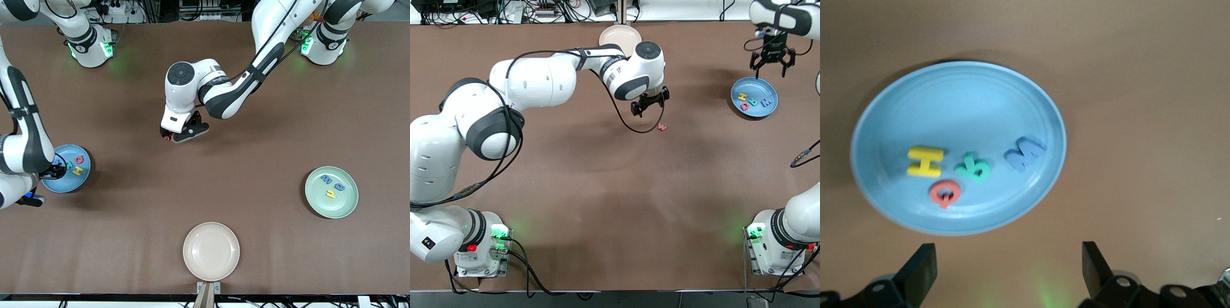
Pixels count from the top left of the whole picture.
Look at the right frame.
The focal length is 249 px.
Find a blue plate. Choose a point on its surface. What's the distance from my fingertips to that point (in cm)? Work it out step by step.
Where the fingertips would meet: pixel (1010, 245), depth ≈ 16.4 cm
Blue plate: pixel (1031, 109), depth ≈ 24.3 cm
Ahead = object depth - fingertip depth = 24.3 - 16.4 = 7.9 cm
Right of the fingertips ≈ 1.6 cm
Down from the fingertips ≈ -10.4 cm
Total distance = sqrt(ahead^2 + right^2 + down^2) = sqrt(7.9^2 + 1.6^2 + (-10.4)^2) = 13.2 cm
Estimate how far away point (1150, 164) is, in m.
0.360
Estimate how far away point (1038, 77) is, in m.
0.237
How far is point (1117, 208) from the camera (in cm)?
39.9
